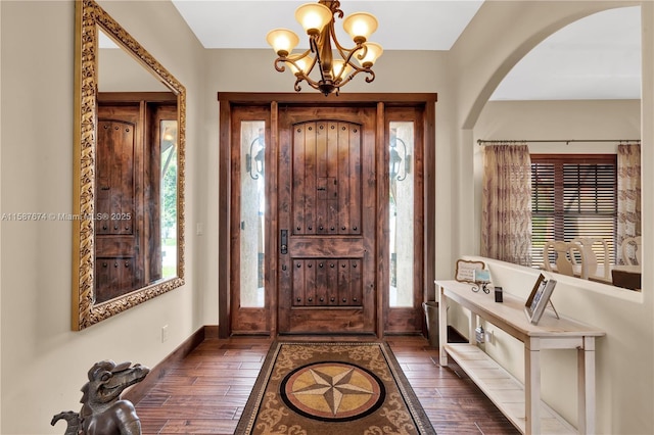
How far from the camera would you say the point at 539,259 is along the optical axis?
166 inches

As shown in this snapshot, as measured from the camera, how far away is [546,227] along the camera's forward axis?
429 centimetres

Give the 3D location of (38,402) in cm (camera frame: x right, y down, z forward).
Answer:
(-129, 83, 135)

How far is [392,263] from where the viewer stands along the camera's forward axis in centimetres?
333

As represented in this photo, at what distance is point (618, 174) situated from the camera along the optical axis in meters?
4.16

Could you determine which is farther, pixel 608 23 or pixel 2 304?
pixel 608 23

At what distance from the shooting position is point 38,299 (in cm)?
135

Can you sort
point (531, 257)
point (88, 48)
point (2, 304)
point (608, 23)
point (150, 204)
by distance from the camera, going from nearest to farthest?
1. point (2, 304)
2. point (88, 48)
3. point (150, 204)
4. point (608, 23)
5. point (531, 257)

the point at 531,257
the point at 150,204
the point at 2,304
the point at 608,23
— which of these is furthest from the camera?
the point at 531,257

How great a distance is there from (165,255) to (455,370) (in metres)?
2.56

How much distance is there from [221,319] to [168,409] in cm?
118

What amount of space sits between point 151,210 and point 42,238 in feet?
2.81

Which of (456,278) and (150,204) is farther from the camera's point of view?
(456,278)

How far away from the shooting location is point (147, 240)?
2.18 meters

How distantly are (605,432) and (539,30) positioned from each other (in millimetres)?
2292

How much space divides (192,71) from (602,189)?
548 cm

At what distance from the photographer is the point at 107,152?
1.74m

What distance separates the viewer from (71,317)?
153 centimetres

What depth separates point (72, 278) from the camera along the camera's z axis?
1532 mm

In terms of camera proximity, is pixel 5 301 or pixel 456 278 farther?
pixel 456 278

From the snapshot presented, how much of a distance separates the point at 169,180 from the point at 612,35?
13.8ft

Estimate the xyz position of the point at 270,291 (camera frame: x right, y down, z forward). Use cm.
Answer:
(-60, 79, 323)

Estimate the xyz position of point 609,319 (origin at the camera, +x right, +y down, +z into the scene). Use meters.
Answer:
(1.36, 0.49, 1.46)
